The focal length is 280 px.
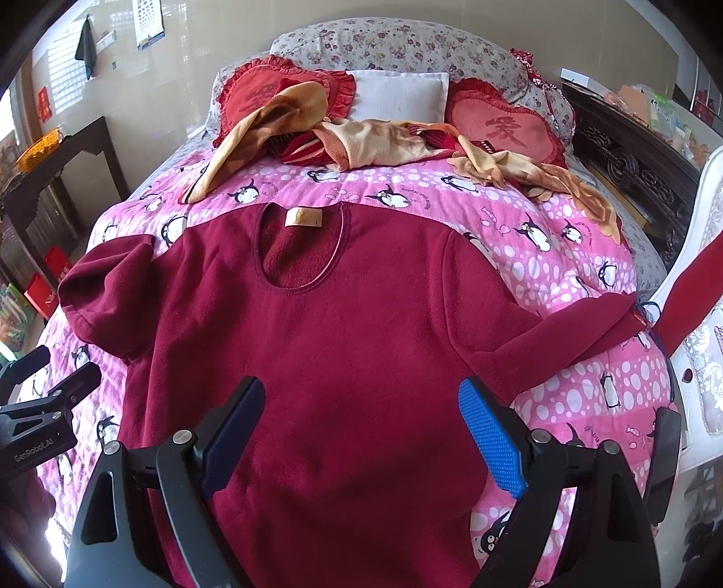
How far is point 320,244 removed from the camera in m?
0.279

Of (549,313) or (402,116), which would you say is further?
(402,116)

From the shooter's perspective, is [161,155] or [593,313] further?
[161,155]

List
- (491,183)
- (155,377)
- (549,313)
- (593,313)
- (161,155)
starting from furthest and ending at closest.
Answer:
(161,155), (491,183), (549,313), (593,313), (155,377)

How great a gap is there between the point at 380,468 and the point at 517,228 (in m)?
0.308

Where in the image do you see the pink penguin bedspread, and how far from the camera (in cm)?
(556, 235), 38.8 cm

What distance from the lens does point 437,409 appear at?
0.623ft

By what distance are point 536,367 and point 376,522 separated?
6.72 inches

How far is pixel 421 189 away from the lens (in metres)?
0.323

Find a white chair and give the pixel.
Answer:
(709, 379)

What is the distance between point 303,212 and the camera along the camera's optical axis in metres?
0.268

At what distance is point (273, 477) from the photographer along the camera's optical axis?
0.170 metres

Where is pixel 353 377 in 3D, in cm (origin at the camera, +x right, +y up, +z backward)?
(-0.7, -5.8, -21.5)

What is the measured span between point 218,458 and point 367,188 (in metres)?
0.325

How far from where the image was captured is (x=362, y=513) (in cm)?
15.5

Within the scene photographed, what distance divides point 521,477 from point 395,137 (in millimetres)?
453

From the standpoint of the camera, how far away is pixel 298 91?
31.5 cm

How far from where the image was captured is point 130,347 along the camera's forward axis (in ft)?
0.685

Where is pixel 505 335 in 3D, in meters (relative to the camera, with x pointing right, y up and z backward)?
(0.121, -0.026, -0.213)
